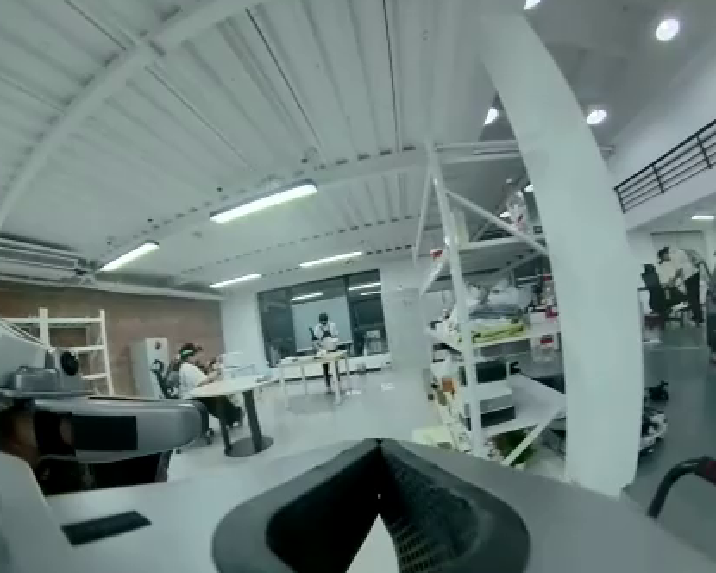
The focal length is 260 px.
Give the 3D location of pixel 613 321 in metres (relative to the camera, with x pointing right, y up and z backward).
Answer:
(0.946, -0.108, -0.703)

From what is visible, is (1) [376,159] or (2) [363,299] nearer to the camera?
(1) [376,159]

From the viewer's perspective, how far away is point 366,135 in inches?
90.89

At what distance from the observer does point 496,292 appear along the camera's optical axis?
1.218 metres

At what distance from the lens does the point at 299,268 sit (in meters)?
5.238

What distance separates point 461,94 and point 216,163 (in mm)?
2211

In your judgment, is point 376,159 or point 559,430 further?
point 376,159

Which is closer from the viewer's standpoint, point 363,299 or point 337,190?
point 337,190

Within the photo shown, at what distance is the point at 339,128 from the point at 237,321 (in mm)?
4389

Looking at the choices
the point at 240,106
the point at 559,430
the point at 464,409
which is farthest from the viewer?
the point at 240,106

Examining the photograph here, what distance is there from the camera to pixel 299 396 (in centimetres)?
451.9

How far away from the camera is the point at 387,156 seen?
2622mm

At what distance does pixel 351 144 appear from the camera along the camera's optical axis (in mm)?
2401

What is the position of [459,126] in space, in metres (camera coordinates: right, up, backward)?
(0.849, 1.409, -2.004)

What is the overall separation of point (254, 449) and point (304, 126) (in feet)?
10.664

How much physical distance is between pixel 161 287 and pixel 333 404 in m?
4.314

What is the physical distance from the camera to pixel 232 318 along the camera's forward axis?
5238mm

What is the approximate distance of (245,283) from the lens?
17.484ft

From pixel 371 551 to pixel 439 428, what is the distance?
1108 mm

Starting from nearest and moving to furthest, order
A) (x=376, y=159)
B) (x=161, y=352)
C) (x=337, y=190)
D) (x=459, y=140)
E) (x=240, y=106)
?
(x=240, y=106) → (x=459, y=140) → (x=376, y=159) → (x=337, y=190) → (x=161, y=352)

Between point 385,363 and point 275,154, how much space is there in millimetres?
4084

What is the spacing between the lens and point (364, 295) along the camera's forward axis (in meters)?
5.134

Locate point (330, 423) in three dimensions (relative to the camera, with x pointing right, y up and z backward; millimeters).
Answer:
(-375, -1727, -3024)
